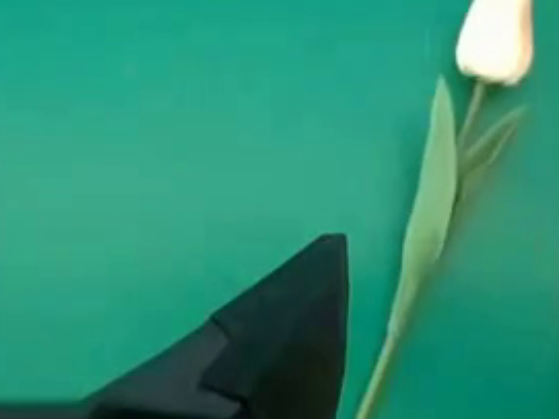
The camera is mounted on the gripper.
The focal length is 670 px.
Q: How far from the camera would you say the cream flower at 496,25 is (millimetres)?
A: 278 millimetres
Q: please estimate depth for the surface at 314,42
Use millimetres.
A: 304 millimetres
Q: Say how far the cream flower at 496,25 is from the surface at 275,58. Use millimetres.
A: 100 millimetres
